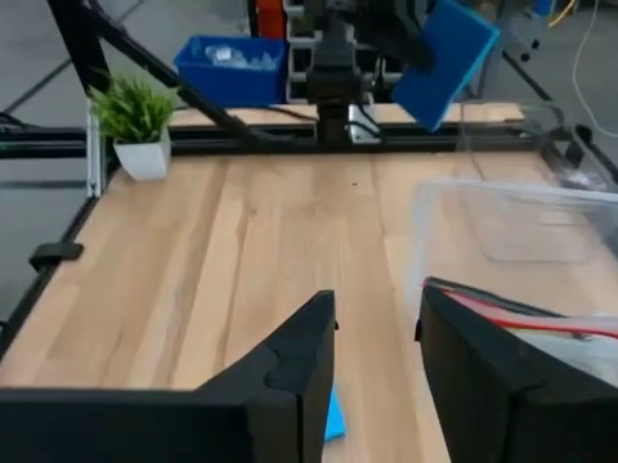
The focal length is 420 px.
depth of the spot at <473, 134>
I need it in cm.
72.8 centimeters.

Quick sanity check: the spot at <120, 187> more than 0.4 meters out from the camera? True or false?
true

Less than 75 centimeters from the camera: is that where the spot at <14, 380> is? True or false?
true

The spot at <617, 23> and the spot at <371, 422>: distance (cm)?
Estimated: 493.2 centimeters.

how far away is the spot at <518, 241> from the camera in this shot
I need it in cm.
54.5 centimeters.

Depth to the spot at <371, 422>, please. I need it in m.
Around 0.377 meters.

